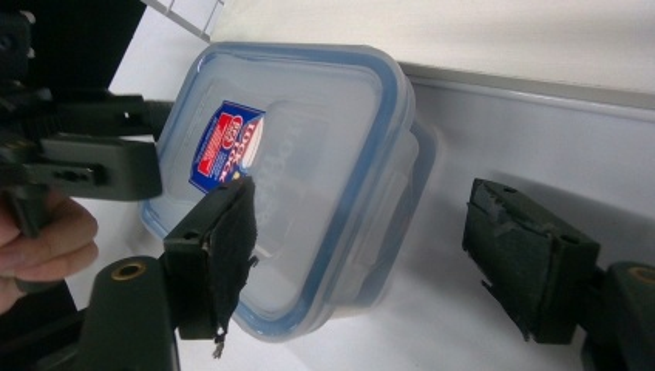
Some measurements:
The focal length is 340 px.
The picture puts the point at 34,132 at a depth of 173 millimeters.
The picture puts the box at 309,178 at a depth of 101 millimeters.
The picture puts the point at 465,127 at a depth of 129 millimeters.
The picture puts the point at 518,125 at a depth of 117 millimeters.
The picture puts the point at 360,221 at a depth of 90 millimeters.
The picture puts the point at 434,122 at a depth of 137 millimeters.
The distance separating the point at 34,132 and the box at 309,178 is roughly 166 millimeters.
